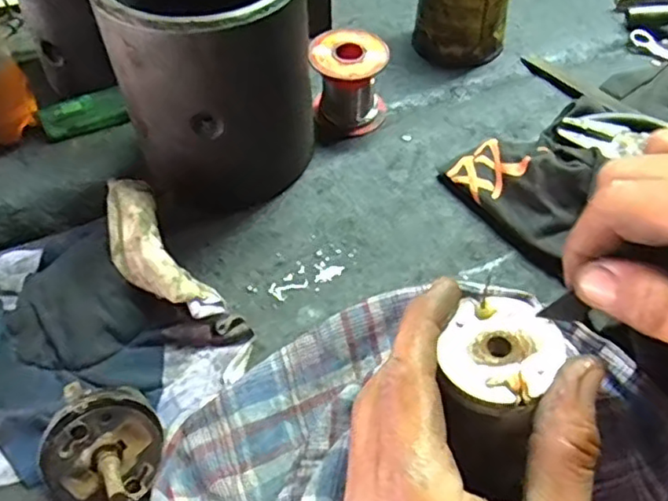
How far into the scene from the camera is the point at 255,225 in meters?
0.394

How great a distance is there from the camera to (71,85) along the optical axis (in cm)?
45.4

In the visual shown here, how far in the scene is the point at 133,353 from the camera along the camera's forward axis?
33.6 cm

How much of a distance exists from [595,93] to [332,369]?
0.300m

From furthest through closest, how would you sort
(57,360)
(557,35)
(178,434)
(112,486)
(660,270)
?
(557,35)
(57,360)
(178,434)
(112,486)
(660,270)

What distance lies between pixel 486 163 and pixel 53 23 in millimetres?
299

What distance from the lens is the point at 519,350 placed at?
23.6cm

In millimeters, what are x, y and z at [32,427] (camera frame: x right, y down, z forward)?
(-140, 82, 313)

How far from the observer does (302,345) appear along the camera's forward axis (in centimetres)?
31.8

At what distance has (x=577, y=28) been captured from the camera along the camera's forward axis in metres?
0.531

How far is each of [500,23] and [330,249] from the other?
0.244 meters

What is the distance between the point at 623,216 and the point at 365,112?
0.869 feet

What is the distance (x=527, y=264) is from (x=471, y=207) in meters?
0.054

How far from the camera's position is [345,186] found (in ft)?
1.352

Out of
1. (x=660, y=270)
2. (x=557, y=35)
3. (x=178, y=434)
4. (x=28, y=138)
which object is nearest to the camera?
(x=660, y=270)

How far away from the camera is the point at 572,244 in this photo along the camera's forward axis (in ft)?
0.776

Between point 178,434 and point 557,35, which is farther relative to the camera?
point 557,35

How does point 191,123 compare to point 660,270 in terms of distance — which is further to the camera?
point 191,123

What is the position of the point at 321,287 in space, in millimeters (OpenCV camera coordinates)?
(-7, 21, 368)

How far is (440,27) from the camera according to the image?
47.5cm

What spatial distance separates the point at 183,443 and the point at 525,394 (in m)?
0.163

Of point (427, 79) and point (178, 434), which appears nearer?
point (178, 434)

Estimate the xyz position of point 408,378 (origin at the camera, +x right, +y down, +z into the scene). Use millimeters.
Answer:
(27, 46, 226)
